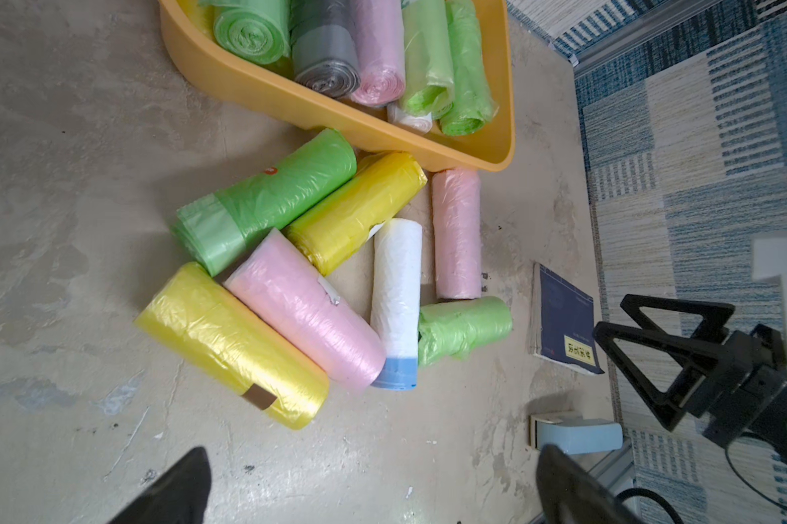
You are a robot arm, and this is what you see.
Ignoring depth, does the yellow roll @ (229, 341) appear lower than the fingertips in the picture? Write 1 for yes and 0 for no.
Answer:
0
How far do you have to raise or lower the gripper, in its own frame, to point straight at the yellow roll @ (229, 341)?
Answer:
down by 4.2 cm
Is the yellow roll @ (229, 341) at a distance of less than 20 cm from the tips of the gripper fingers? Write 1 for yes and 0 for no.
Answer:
1
